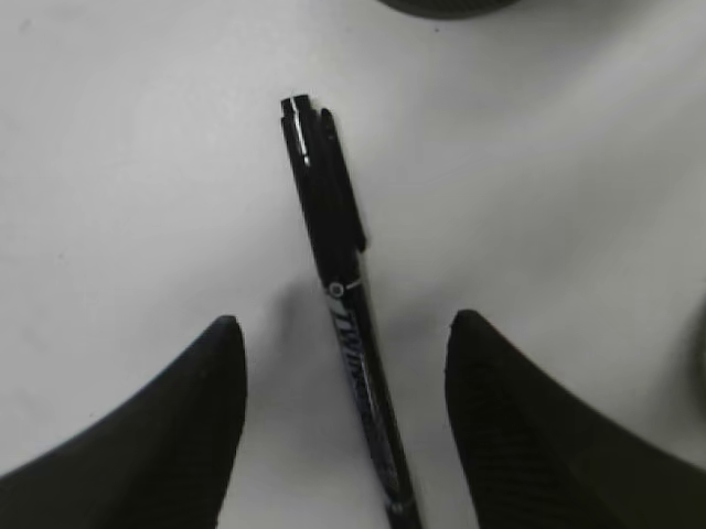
The distance between the lens and the spot at pixel (425, 118) is thirteen centimetres.
In camera coordinates, the spot at pixel (97, 293) has a depth of thirteen centimetres.
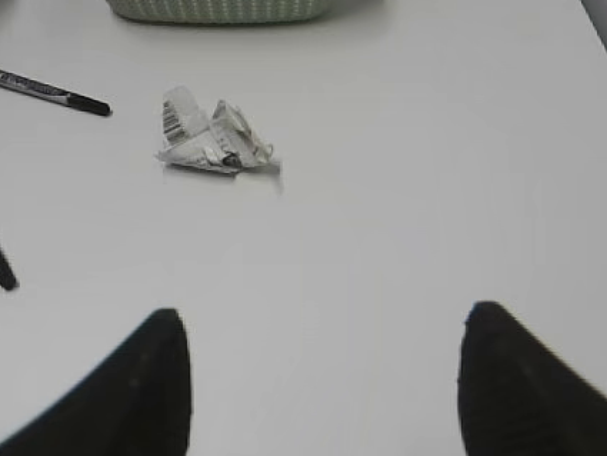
The distance between the lens and the spot at pixel (217, 389) is thirty-five centimetres.
In camera coordinates, the spot at pixel (200, 416) has a depth of thirty-five centimetres.
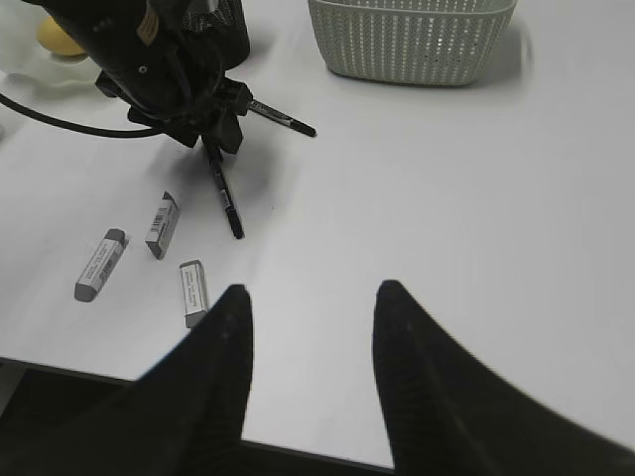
The distance between the lens and the spot at pixel (165, 128) is thirty-nine centimetres.
In camera coordinates, the spot at pixel (284, 93) has a depth of fifty-two centimetres.
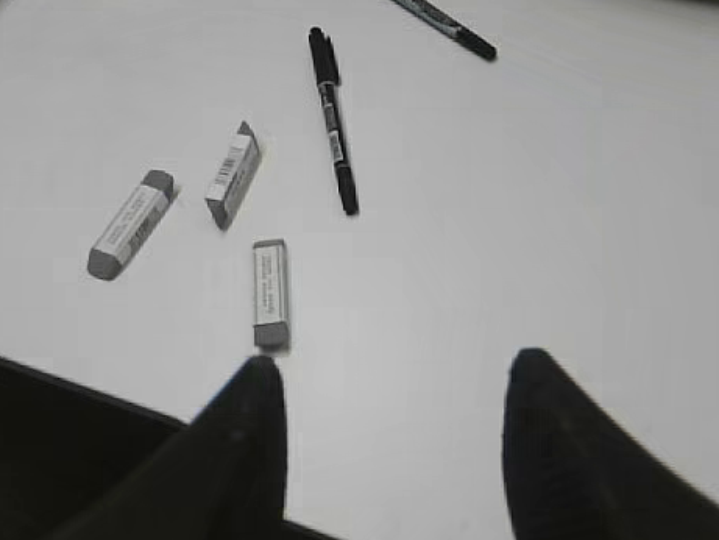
The distance between the lens and the spot at pixel (672, 205) is thirty-eight centimetres.
In camera coordinates, the spot at pixel (77, 161) has a depth of forty-four centimetres.
